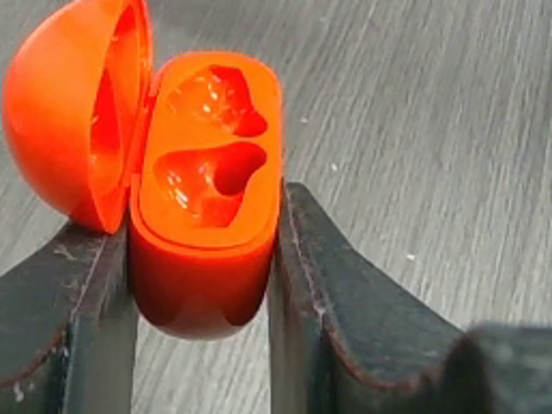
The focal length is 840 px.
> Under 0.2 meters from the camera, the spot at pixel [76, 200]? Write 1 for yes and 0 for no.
1
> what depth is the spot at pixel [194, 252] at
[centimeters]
Estimated at 10.9 centimeters.
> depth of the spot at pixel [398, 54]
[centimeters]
The camera is 36.2 centimeters from the spot at pixel [398, 54].
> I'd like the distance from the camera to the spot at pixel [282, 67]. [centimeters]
34.6 centimeters, roughly.
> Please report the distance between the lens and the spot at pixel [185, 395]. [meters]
It's about 0.272 meters away.
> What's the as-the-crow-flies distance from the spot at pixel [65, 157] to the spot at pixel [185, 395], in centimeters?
~17.9 centimeters
